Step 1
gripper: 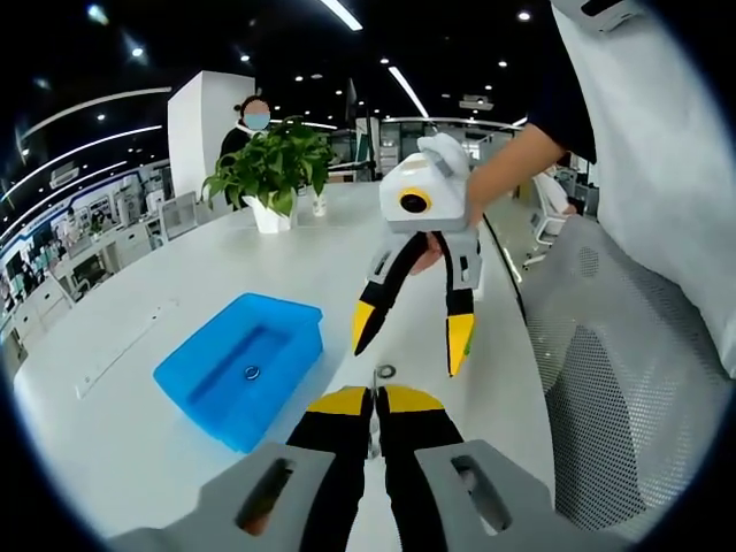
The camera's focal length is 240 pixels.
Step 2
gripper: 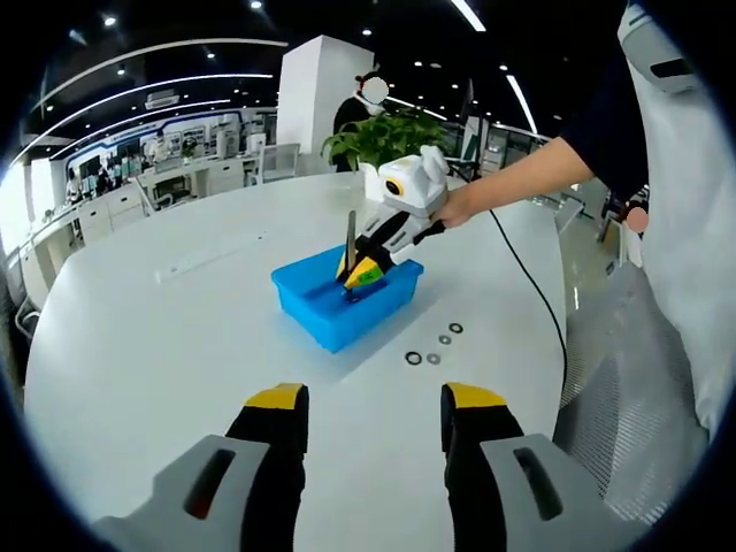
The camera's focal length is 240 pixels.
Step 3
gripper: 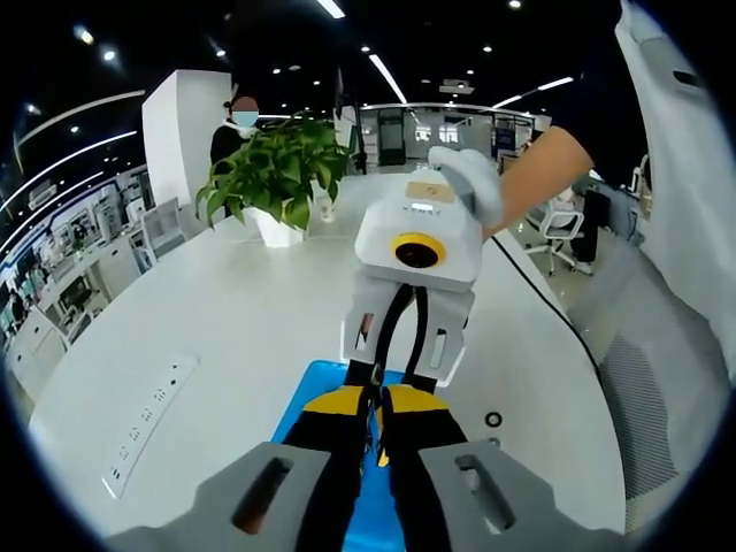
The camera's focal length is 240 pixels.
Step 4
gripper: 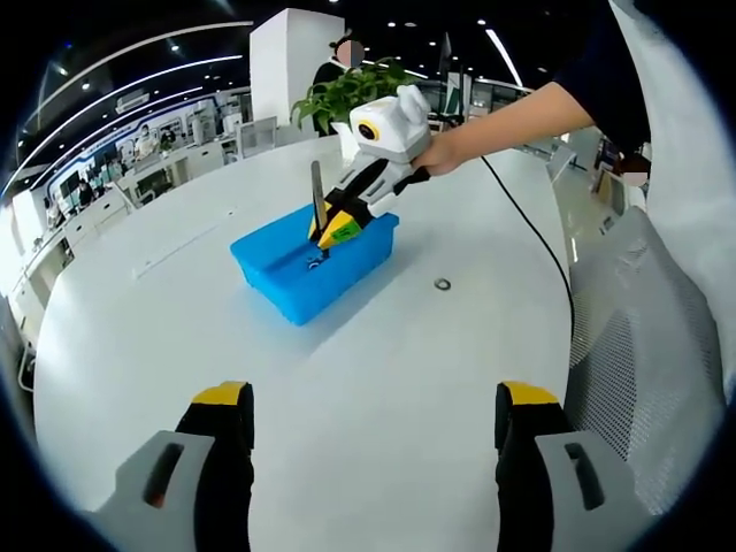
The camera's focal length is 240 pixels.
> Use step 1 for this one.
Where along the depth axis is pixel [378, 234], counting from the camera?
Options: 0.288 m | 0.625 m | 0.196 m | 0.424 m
0.625 m
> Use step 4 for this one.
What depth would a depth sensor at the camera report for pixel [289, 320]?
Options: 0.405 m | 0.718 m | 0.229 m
0.229 m
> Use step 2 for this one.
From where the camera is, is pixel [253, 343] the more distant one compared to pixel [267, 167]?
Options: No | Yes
No
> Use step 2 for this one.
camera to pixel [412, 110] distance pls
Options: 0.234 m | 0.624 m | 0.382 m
0.624 m
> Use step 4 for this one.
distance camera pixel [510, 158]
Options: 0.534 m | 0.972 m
0.972 m
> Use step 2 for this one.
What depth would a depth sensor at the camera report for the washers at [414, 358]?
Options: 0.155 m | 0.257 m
0.257 m
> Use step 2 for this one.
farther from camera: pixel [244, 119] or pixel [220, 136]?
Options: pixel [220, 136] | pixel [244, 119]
pixel [244, 119]
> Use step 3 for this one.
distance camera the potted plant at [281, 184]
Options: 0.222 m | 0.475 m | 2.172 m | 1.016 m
0.475 m
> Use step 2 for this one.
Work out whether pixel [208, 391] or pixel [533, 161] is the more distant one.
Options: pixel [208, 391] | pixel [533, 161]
pixel [533, 161]
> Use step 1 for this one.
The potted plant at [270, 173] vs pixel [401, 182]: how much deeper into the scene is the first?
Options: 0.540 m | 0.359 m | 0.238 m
0.359 m
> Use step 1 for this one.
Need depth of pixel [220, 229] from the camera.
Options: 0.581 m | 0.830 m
0.830 m
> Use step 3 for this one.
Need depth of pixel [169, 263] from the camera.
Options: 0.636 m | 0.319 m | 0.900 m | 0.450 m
0.636 m
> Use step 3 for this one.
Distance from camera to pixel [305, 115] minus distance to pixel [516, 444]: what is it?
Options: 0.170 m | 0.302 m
0.302 m
